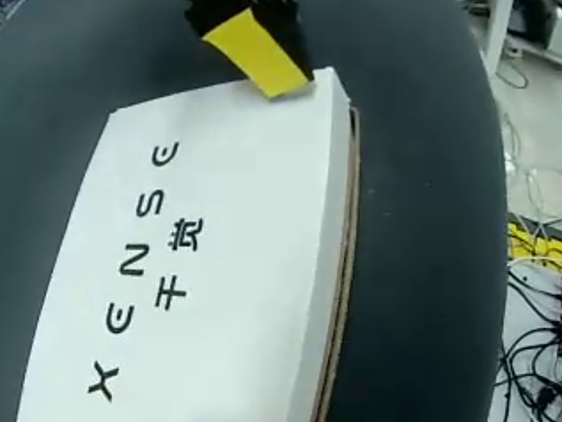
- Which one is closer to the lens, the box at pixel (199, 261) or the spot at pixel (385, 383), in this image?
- Looks like the box at pixel (199, 261).
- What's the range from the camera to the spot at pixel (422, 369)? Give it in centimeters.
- The camera is 16.3 cm from the spot at pixel (422, 369).
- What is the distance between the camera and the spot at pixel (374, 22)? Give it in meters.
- Estimated at 0.279 m.
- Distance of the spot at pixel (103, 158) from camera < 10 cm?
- No
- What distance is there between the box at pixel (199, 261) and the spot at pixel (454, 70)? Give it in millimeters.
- Roughly 233 mm in a straight line.
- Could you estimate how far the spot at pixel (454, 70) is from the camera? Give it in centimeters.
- Its depth is about 24.4 cm.
